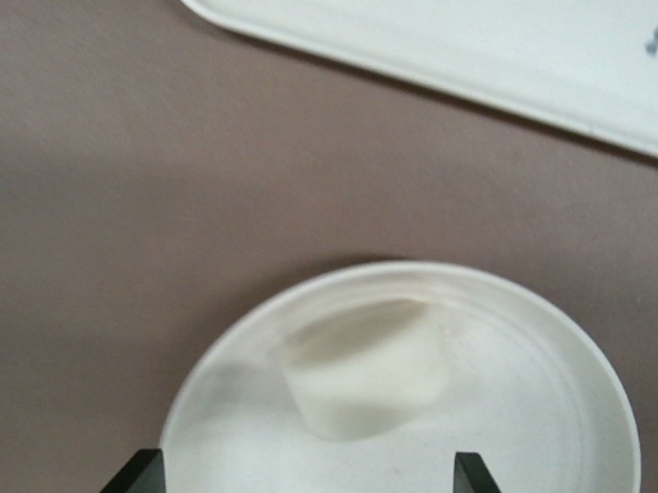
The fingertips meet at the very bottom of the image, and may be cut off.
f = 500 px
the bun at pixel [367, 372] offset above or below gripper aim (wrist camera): 0.026 meters up
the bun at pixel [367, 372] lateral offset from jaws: 0.022 meters right
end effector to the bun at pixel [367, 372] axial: 0.046 meters
